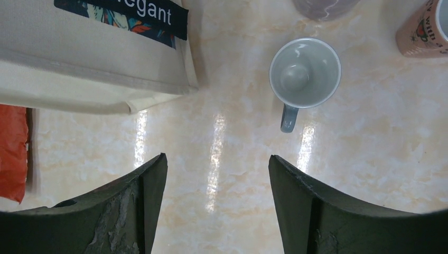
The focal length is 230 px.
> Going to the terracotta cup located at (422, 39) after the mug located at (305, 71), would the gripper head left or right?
right
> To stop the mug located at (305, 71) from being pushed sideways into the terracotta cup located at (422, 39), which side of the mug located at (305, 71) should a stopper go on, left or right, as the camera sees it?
right
